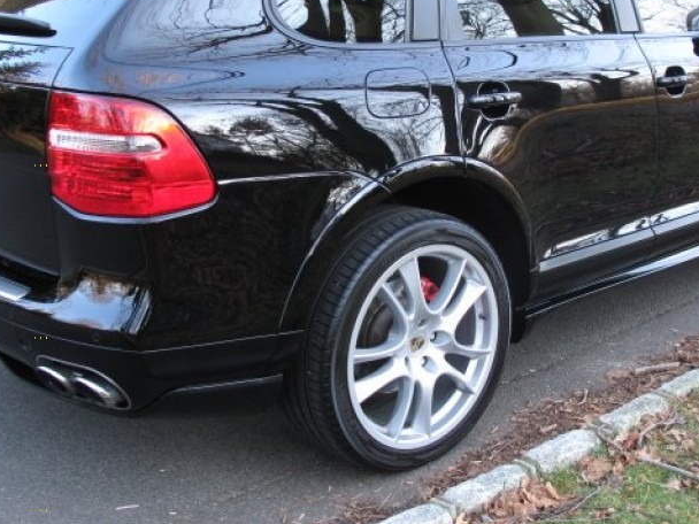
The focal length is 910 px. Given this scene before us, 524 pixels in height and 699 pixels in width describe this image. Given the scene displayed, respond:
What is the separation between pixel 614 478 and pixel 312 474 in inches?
38.6

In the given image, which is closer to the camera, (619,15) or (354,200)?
(354,200)

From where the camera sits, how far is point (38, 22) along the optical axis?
2.60 metres

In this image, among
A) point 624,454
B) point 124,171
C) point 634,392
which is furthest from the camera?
point 634,392

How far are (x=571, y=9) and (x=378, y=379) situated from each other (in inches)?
64.2

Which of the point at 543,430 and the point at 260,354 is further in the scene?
the point at 543,430

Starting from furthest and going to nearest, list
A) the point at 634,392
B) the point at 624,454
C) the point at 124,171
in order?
the point at 634,392, the point at 624,454, the point at 124,171

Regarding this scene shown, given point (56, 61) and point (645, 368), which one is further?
point (645, 368)

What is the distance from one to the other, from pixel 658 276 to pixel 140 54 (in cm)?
347

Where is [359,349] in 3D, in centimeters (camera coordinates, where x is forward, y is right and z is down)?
(285, 3, 27)

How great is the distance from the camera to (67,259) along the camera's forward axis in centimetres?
250

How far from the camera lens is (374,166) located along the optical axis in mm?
2723

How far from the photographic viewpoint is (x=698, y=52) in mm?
3818

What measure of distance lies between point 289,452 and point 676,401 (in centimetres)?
142

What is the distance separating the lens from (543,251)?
3.32m

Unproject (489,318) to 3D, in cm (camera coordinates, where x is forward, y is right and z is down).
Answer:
(314, 48, 20)

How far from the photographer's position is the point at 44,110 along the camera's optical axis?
244cm

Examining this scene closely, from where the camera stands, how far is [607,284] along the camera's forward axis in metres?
3.68

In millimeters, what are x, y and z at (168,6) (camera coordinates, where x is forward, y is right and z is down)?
(2488, -499, -705)

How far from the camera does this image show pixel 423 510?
269 centimetres

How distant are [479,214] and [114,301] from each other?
1.36 metres

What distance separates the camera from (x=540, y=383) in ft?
12.2

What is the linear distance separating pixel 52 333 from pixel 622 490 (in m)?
1.75
